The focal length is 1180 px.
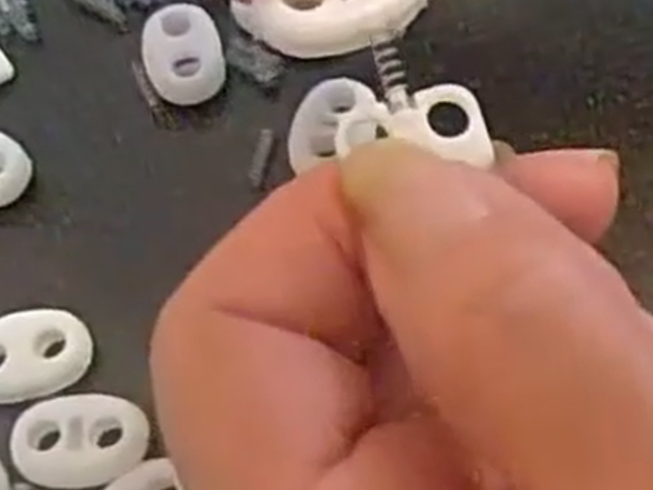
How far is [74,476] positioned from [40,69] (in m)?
0.089

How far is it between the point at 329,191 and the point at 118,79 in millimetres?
110

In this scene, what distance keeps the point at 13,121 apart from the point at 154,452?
0.079 meters

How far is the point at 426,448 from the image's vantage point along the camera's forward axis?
4.80 inches

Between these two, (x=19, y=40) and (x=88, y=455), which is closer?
(x=88, y=455)

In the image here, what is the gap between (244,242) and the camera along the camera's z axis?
0.136 meters

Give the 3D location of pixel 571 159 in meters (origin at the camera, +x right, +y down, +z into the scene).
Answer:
(0.032, -0.011, 0.154)

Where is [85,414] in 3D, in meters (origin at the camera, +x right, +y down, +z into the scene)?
(-0.040, 0.028, 0.198)

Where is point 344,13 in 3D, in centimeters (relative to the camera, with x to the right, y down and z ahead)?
(0.2, -2.9, 14.7)

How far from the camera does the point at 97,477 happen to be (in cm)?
19.5

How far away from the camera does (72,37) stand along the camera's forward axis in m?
0.245

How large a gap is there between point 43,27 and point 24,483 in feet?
0.323

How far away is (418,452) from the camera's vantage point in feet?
0.399

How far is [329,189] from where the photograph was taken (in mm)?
139

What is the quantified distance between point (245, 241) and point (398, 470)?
1.29 inches

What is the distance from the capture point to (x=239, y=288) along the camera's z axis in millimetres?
133

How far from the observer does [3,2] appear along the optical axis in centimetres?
24.9

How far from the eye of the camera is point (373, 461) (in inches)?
4.78
